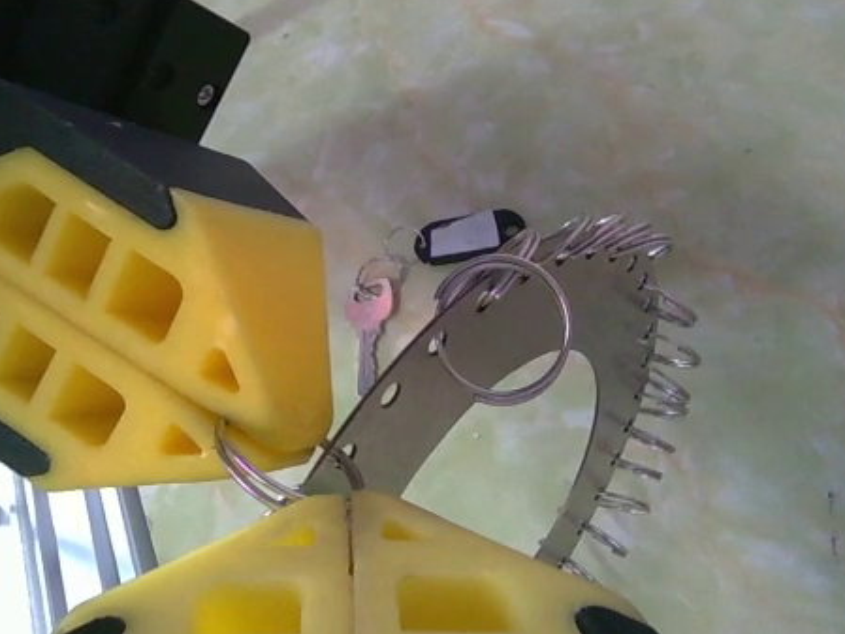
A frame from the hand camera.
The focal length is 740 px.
[INFO] the silver key at [371, 301] left-right relation to gripper: Right.
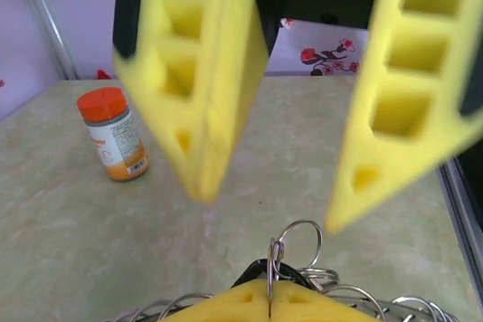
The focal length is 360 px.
[INFO] the bottle at [104, 108] left-right relation to gripper: Left.
